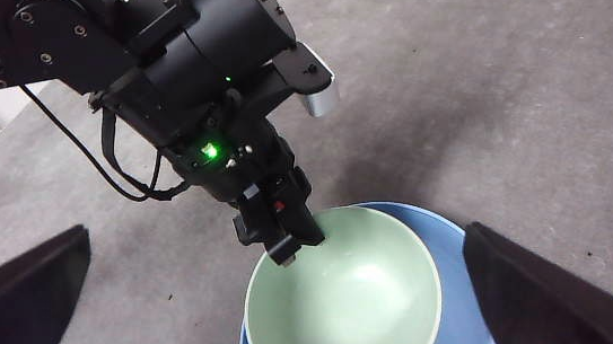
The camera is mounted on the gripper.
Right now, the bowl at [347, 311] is 0.286 m from the gripper tips.
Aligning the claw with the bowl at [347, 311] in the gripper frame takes 0.052 m right and 0.200 m down.
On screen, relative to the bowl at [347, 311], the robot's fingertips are higher.
